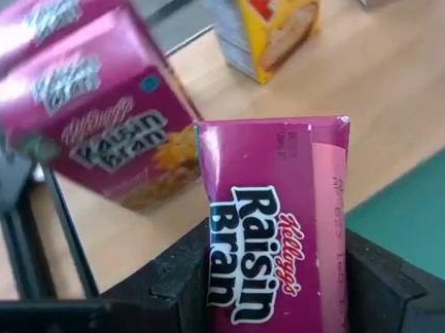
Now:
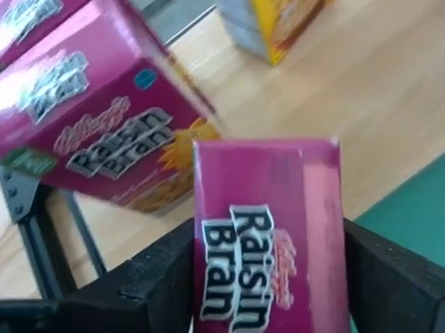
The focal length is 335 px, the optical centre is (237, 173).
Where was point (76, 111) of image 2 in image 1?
[87, 106]
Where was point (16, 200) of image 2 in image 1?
[1, 194]
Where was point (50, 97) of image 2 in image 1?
[65, 92]
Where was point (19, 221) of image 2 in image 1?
[1, 215]
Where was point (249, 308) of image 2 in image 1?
moved
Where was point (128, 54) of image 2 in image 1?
[137, 61]
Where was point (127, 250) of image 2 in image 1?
[108, 247]
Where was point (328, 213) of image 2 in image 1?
moved
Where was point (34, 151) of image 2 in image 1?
[43, 138]
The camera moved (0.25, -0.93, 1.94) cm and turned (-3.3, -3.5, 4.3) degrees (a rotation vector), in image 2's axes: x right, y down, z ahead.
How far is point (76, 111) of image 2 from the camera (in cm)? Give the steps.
Match in image 1: (87, 106)
Lens distortion: small
Without the rotation = (87, 106) rotated by (3.3, 3.5, -4.3) degrees = (104, 98)
Parallax in x = 104 − 76 = 28 px
Pixels from centre = 104 − 237 = -133 px
Depth = (focal length × move right − pixels from centre × move ahead) / parallax = (335 × 0.25 − (-133) × 1.94) / 28 = (83.75 − (-258.02)) / 28 = 341.77 / 28 = 12.2 cm
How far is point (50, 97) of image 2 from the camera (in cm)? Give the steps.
Match in image 1: (65, 92)
Lens distortion: small
Without the rotation = (65, 92) rotated by (3.3, 3.5, -4.3) degrees = (82, 86)
Parallax in x = 82 − 50 = 32 px
Pixels from centre = 82 − 237 = -155 px
Depth = (focal length × move right − pixels from centre × move ahead) / parallax = (335 × 0.25 − (-155) × 1.94) / 32 = (83.75 − (-300.7)) / 32 = 384.45 / 32 = 12.0 cm
